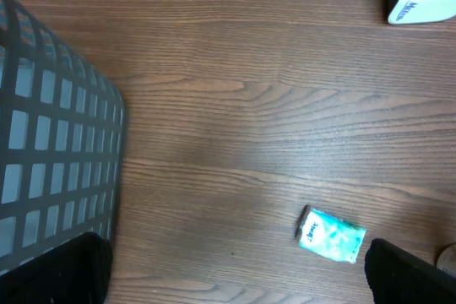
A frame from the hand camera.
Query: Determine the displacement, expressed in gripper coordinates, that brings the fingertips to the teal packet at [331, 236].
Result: 11.9 cm right, 17.3 cm down, 19.1 cm forward
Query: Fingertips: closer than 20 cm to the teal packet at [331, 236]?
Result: nope
